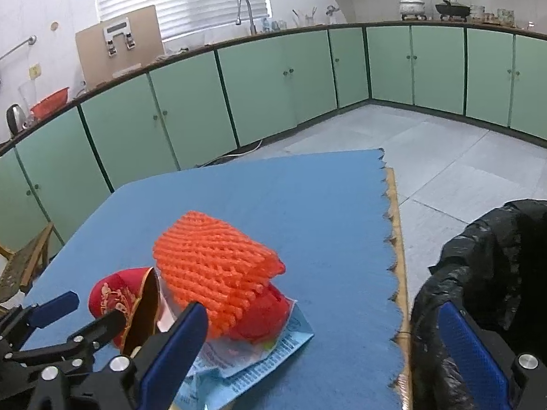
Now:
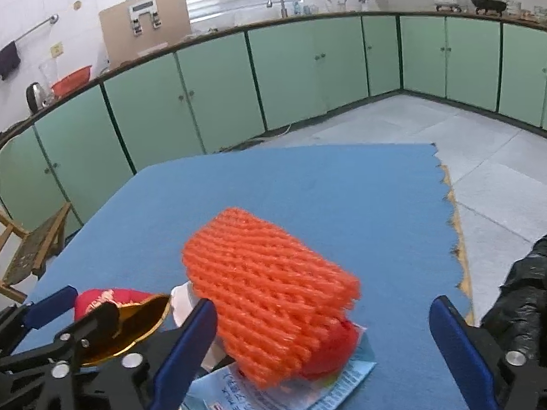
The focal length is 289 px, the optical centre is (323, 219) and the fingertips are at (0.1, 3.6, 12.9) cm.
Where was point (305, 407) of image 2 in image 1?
[247, 365]
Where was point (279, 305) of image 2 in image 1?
[218, 274]
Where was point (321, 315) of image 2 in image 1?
[251, 282]
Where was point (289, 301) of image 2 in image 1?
[225, 271]
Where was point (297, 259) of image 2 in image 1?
[233, 241]
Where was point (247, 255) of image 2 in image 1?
[199, 243]
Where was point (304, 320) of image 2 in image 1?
[235, 285]
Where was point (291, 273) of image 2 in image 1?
[227, 251]
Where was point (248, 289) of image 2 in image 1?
[197, 266]
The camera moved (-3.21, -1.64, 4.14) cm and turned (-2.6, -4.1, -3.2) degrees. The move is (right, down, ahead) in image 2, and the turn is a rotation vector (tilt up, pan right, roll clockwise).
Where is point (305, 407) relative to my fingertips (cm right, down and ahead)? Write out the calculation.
Match in image 1: (247, 365)
Lens distortion: too large to triangulate
Estimated depth ≈ 12.9 cm
Right of the camera ≈ -1.0 cm
Down from the camera ≈ 10.0 cm
Offset = (right, down, depth) - fingertips = (-1.0, 10.0, 12.9) - (0.1, 3.6, 12.9) = (-1.1, 6.4, 0.0) cm
Between the fingers? no
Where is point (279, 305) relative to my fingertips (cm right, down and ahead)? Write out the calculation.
Match in image 1: (218, 274)
Lens distortion: small
With the camera's turn undone = (218, 274) rotated by (2.6, 4.1, 3.2) degrees = (239, 254)
Parallax in y = 254 - 305 = -51 px
Pixels from centre = 254 - 219 = 35 px
Depth = (focal length × move down - pixels from centre × move ahead) / parallax = (289 × (-1.64) - 35 × 4.14) / (-51) = (-473.96 - 144.9) / (-51) = -618.86 / (-51) = 12.1 cm
Right of the camera = (x - centre x) × depth / focal length = (279 - 323) × 12.1 / 289 = -1.8 cm
Down from the camera = (y - centre y) × depth / focal length = (305 - 219) × 12.1 / 289 = 3.6 cm
Offset = (right, down, depth) - fingertips = (-1.8, 3.6, 12.1) - (0.1, 3.6, 12.9) = (-1.9, 0.0, -0.8) cm
Between the fingers? maybe
